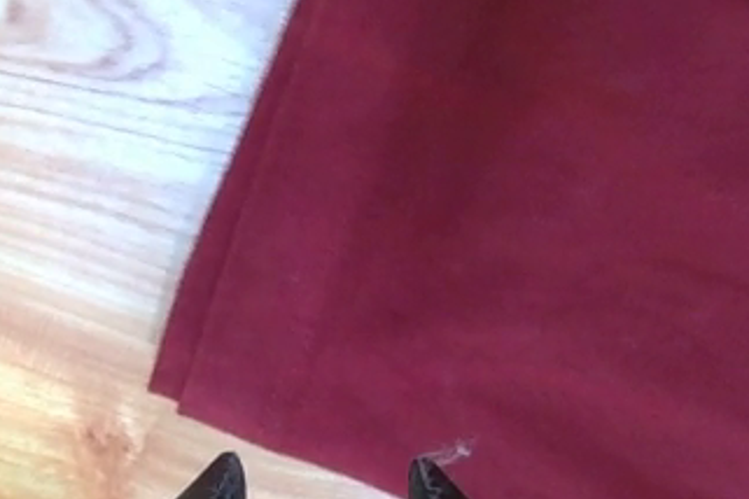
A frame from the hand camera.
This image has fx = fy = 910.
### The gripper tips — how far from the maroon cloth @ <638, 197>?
Around 7.3 centimeters

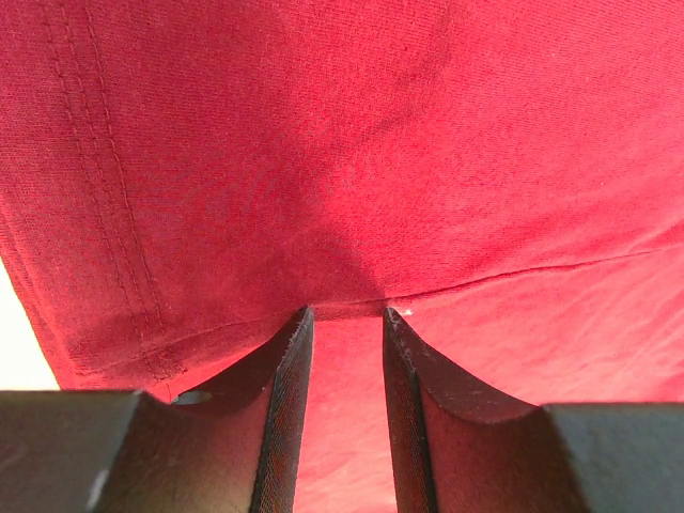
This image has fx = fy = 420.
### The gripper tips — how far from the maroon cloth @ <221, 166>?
Around 6.9 centimeters

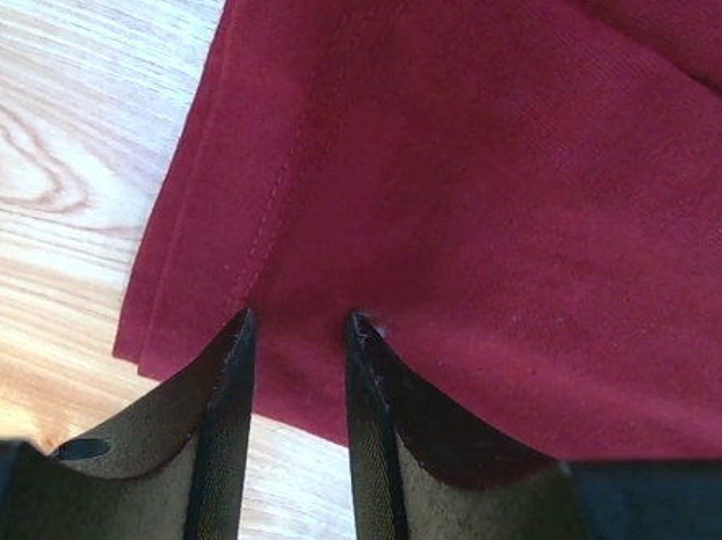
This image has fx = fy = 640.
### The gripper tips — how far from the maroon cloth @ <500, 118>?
Around 6.5 centimeters

